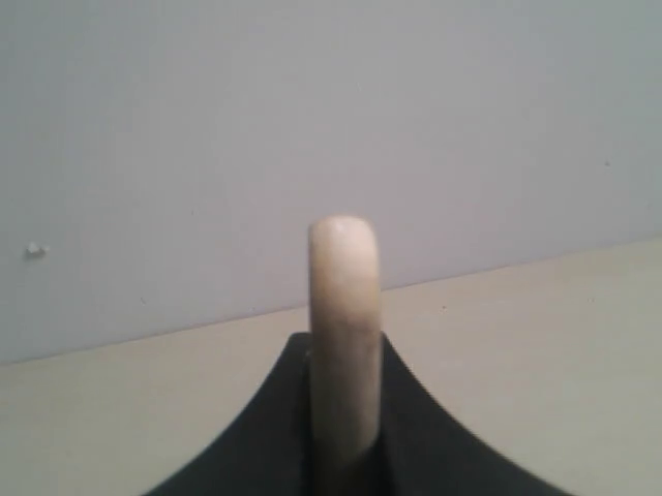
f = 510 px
Where along the depth axis is point (477, 180), counting from the camera?
Answer: Maybe 44.7 centimeters.
If I drew a straight line from point (423, 286) to point (294, 304), how long would it be?
Answer: About 13.1 centimeters.
please estimate depth for point (602, 51)
Answer: About 39.4 centimeters from the camera.
what is distance between point (601, 409) and point (477, 180)
Answer: They're about 20.8 centimeters apart.
How much distance lies between point (602, 51) and point (64, 466), point to point?
Answer: The distance is about 52.4 centimeters.
Let me know the depth of point (601, 409).
Answer: Roughly 30.9 centimeters from the viewpoint.
Relative to the camera, is point (423, 286) farther off than point (548, 83)? True or false?
Answer: true
In this image, which is closer: point (64, 466) or point (294, 304)?
Answer: Point (64, 466) is in front.
